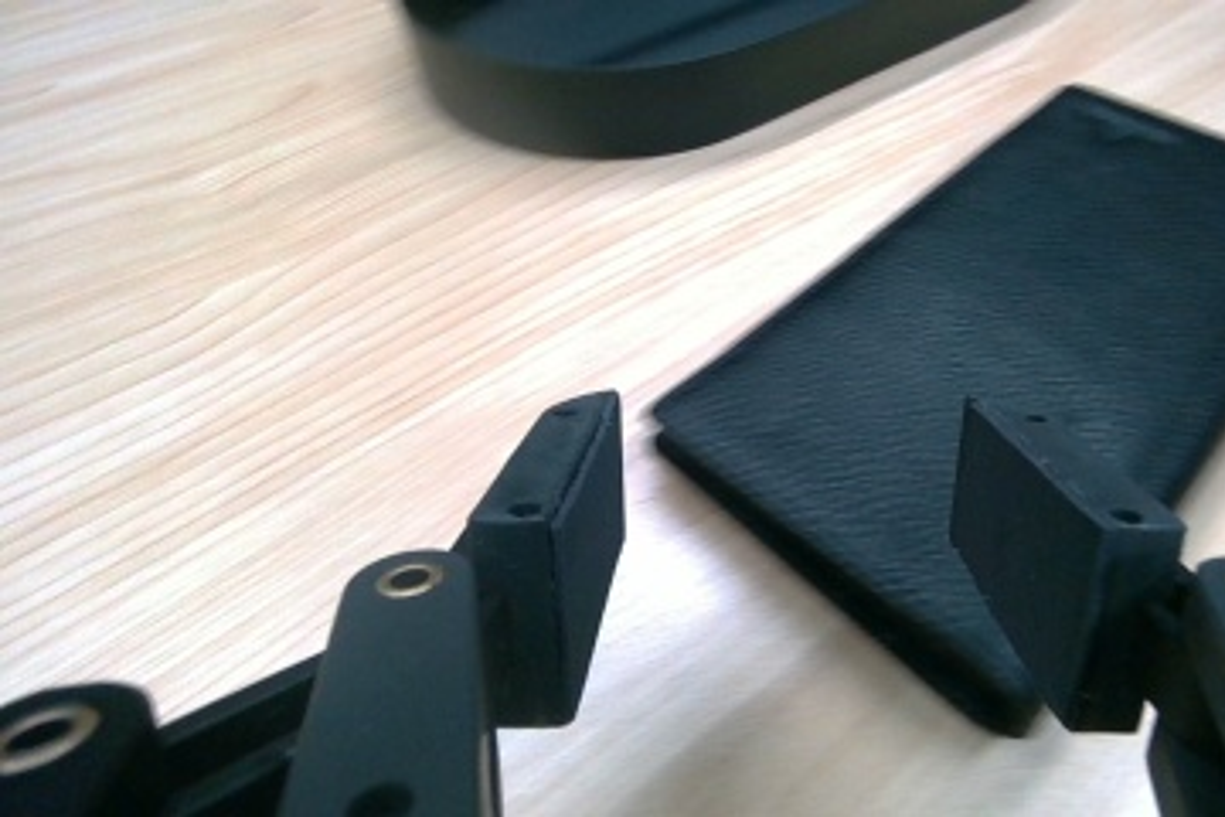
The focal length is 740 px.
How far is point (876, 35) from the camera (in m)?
0.257
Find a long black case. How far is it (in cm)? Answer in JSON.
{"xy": [1083, 291], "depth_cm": 19.1}
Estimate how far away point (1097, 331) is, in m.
0.182
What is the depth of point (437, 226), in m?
0.217
